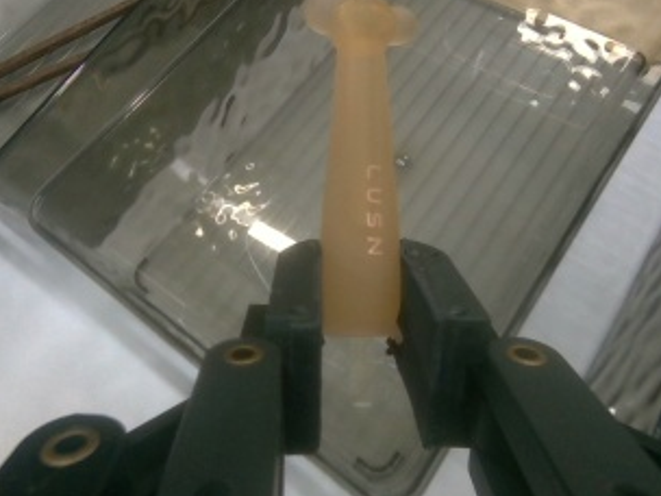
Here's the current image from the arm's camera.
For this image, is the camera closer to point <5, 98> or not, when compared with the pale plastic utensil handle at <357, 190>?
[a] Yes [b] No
b
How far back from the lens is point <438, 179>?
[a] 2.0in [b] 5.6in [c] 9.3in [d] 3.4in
c
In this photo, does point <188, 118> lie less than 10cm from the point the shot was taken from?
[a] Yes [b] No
b
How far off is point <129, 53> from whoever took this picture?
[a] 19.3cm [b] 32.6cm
a
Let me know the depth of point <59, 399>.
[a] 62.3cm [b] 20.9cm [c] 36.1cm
b
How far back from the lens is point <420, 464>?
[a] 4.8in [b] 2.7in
a
